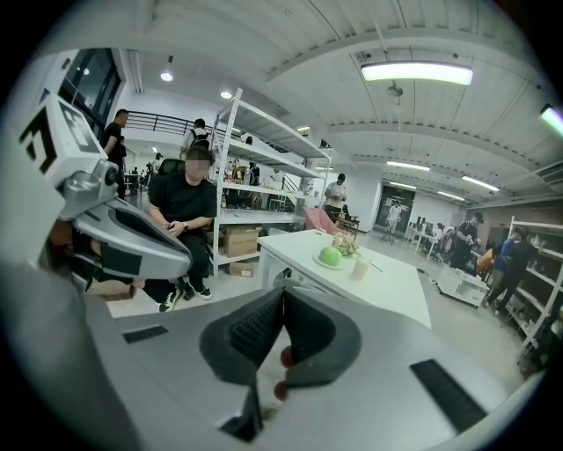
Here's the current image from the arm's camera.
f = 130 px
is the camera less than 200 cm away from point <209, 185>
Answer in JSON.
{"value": true}
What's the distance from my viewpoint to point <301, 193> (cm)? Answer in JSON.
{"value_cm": 226}
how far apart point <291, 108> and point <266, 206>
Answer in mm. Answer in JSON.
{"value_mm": 3237}
